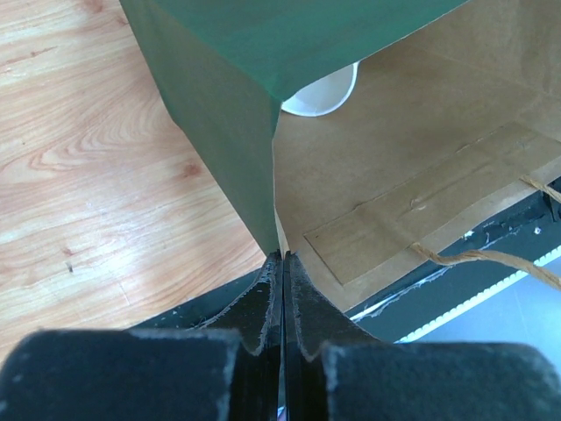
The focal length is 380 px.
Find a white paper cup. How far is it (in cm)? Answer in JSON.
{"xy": [320, 98], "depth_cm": 29.8}
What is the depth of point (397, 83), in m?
0.289
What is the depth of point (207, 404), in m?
0.030
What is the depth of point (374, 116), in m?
0.273
